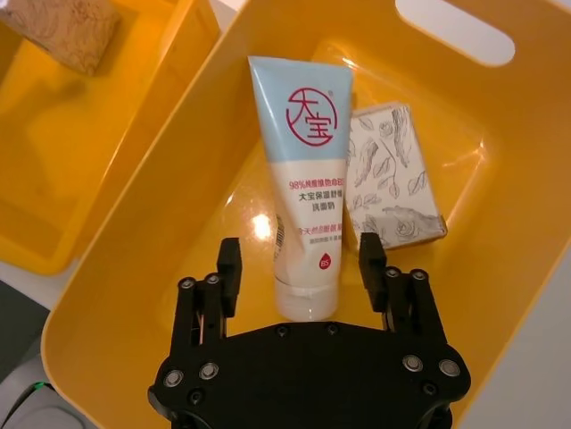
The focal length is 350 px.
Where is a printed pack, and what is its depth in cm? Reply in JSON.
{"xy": [390, 174], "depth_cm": 22.7}
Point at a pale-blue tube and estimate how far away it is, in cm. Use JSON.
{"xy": [309, 178], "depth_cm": 19.8}
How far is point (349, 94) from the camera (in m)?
0.210
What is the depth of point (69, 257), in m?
0.225
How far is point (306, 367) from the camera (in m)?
0.108
